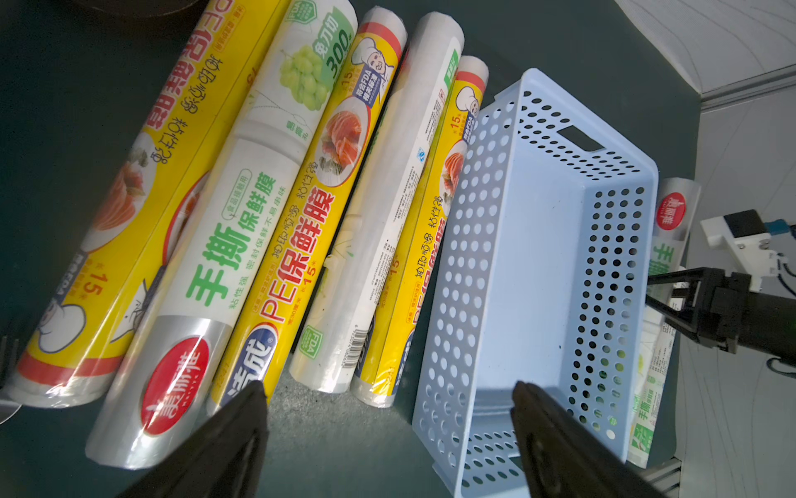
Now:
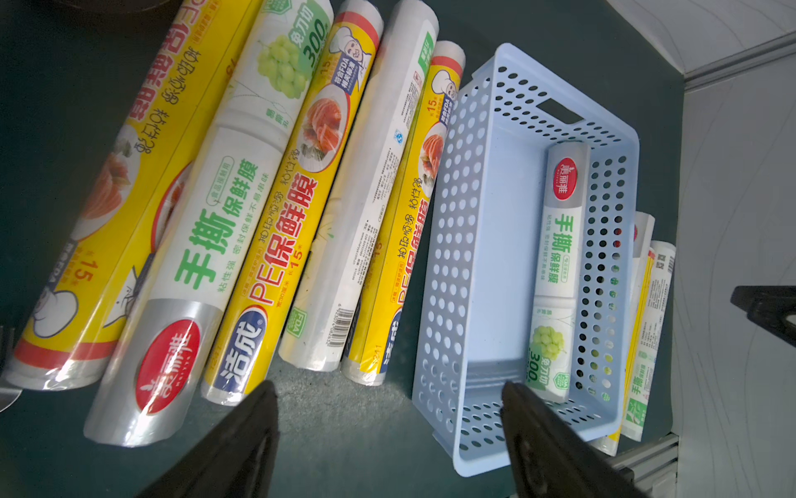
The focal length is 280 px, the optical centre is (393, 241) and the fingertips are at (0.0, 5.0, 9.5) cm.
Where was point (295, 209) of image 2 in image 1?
[311, 224]
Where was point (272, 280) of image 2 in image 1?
[284, 297]
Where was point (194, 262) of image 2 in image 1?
[207, 278]
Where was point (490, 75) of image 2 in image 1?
[515, 99]
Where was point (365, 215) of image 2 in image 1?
[385, 234]
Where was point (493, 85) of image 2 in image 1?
[517, 109]
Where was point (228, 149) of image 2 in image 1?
[246, 161]
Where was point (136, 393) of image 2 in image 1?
[141, 413]
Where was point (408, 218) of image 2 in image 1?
[427, 237]
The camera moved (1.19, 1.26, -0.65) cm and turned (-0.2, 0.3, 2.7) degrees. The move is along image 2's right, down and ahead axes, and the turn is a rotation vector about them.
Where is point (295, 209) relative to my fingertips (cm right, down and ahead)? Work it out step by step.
Same point in image 1: (311, 224)
Lens distortion: small, but non-square pixels can throw off triangulation
Depth by eye ≈ 20.4 cm
Right of the camera = (x − centre x) × depth ÷ focal length = (295 − 393) × 20.4 ÷ 280 = -7.1 cm
Down from the camera = (y − centre y) × depth ÷ focal length = (209 − 241) × 20.4 ÷ 280 = -2.3 cm
Offset = (right, down, depth) − fingertips = (-7.1, -2.3, 20.4) − (0.0, 5.0, 9.5) = (-7.1, -7.3, 10.9) cm
Is that point where the fingertips would close? no
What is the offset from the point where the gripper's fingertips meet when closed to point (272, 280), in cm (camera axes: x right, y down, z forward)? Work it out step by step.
Same point in image 1: (284, 297)
Lens distortion: small
Corrected for the turn = (284, 297) rotated by (0.2, -0.3, -2.7) degrees = (285, 301)
Disparity in y = 301 − 280 = 21 px
Pixels from centre = 301 − 241 = 60 px
Depth = (focal length × move down − pixels from centre × move ahead) ÷ disparity = (280 × 1.26 − 60 × (-0.65)) ÷ 21 = (352.8 − (-39)) ÷ 21 = 391.8 ÷ 21 = 18.7 cm
Right of the camera ≈ -8.1 cm
Down from the camera ≈ 2.4 cm
Offset = (right, down, depth) − fingertips = (-8.1, 2.4, 18.7) − (0.0, 5.0, 9.5) = (-8.1, -2.6, 9.2) cm
Is that point where the fingertips would close? no
